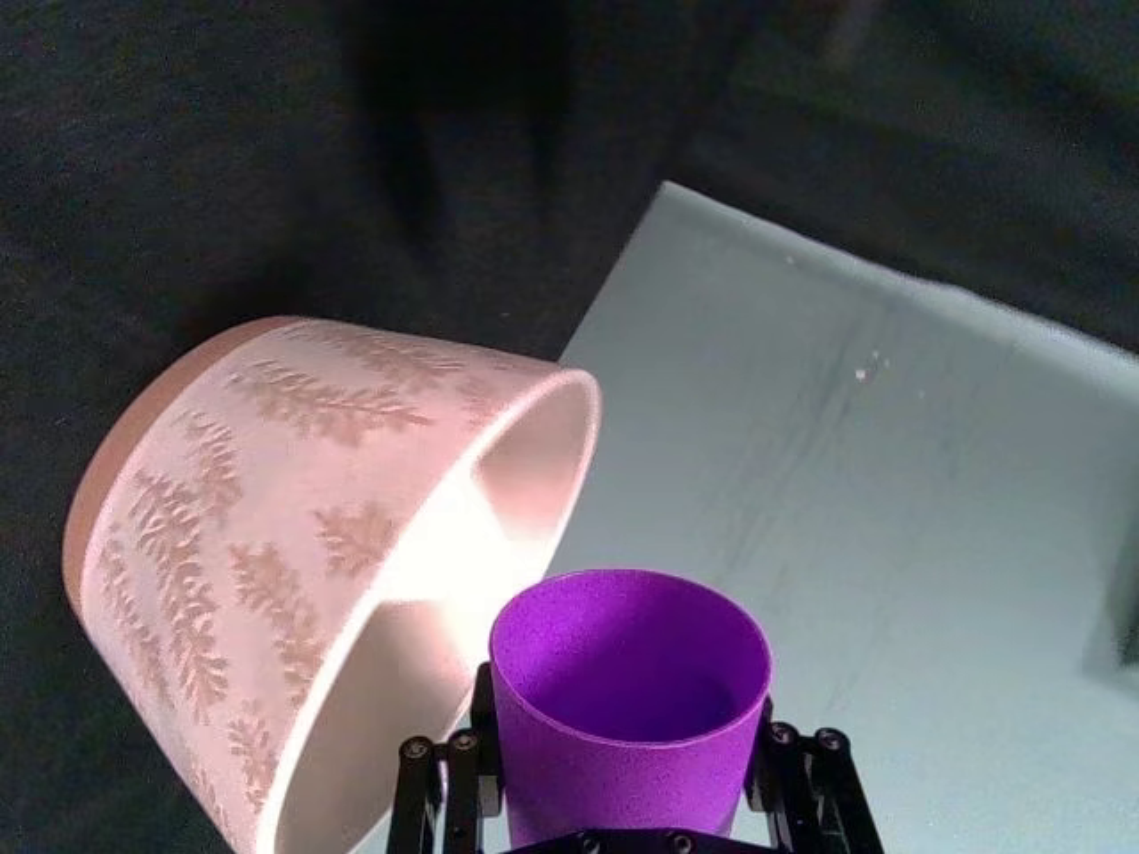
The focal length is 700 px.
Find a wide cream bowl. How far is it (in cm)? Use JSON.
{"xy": [234, 516], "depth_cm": 12.3}
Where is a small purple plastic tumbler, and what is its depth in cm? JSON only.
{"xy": [623, 710], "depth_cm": 16.1}
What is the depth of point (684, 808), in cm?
12.0
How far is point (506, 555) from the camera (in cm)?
23.4
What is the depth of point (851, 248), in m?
0.685
